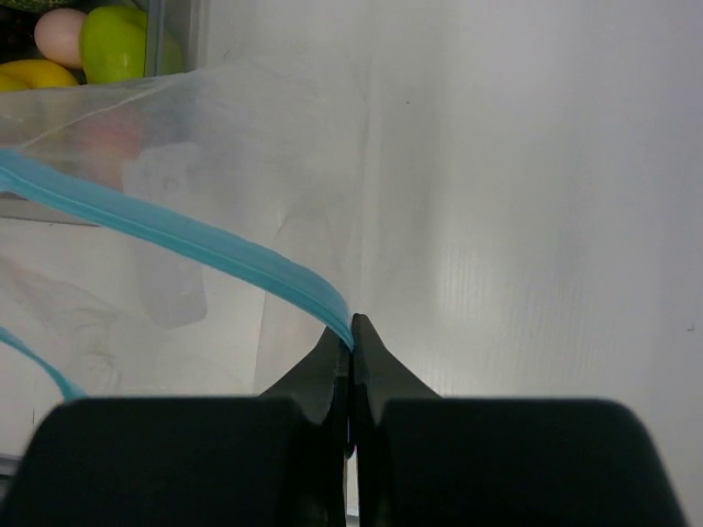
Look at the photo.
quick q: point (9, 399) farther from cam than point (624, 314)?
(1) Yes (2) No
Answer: 1
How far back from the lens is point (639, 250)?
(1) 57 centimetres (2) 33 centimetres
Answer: 2
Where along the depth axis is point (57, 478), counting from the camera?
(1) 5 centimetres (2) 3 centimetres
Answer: 2
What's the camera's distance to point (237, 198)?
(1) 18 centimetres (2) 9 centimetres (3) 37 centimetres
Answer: 3
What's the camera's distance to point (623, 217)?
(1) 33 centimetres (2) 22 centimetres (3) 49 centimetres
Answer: 1
